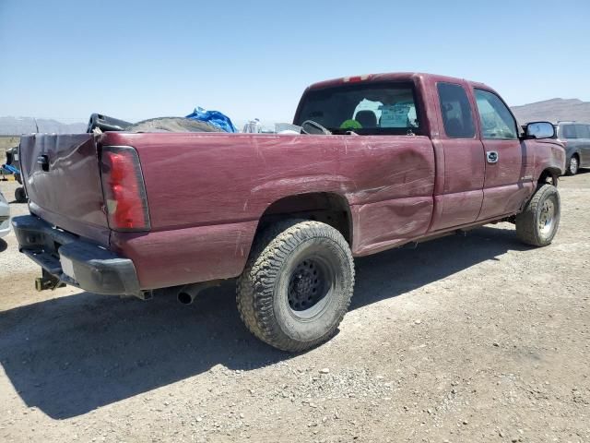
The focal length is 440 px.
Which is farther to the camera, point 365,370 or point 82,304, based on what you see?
point 82,304

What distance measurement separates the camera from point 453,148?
4.00m

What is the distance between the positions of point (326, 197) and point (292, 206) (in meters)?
0.27

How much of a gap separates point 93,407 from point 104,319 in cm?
119

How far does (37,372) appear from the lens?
2812mm

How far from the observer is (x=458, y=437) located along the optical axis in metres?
2.19

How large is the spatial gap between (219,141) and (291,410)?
1.52 m

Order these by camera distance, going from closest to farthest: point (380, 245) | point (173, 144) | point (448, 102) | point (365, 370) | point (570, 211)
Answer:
point (173, 144) → point (365, 370) → point (380, 245) → point (448, 102) → point (570, 211)

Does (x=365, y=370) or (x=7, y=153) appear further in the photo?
(x=7, y=153)

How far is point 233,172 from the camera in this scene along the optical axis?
2488mm

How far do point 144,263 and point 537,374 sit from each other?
2419 millimetres

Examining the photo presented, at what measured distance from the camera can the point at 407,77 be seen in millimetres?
4051

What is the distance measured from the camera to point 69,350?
121 inches

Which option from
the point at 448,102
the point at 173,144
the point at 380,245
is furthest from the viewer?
the point at 448,102

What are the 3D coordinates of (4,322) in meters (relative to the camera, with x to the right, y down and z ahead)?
(-2.30, 0.80, 3.52)

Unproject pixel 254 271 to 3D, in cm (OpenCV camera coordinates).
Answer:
(-25, 31, 273)

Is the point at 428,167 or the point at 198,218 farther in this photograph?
the point at 428,167

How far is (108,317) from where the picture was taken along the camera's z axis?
3.58 meters

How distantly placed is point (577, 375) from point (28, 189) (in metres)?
4.02

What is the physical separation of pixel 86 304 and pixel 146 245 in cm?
199

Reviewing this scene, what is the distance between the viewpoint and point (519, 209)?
212 inches

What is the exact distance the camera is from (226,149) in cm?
245

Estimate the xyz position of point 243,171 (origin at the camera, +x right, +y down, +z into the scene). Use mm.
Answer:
(-291, -286, 2531)
